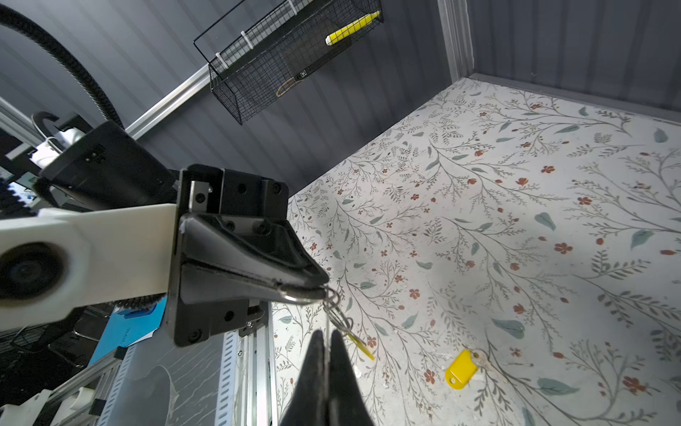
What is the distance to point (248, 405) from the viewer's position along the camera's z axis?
40.2 centimetres

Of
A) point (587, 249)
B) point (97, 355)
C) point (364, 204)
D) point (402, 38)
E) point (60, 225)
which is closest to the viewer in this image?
point (60, 225)

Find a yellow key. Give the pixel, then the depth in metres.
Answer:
(359,344), 0.356 metres

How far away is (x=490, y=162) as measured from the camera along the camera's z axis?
460 millimetres

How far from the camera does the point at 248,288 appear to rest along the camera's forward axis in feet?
0.364

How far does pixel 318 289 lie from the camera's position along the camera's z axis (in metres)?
0.104

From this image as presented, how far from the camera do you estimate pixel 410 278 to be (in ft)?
1.305

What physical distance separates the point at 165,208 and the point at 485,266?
397 mm

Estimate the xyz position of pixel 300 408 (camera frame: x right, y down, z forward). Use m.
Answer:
(-0.007, 0.047, 0.059)

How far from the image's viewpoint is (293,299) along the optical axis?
0.329 ft

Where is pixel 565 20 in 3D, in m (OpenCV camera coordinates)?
(0.438, -0.321, 0.439)

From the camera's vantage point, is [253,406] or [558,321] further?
[253,406]

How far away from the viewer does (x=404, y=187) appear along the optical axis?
535mm

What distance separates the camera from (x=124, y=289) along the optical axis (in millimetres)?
125

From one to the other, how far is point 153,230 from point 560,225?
0.471 meters

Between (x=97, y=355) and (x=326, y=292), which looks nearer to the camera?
(x=326, y=292)

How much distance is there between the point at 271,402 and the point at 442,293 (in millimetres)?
317

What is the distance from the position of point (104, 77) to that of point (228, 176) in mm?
649
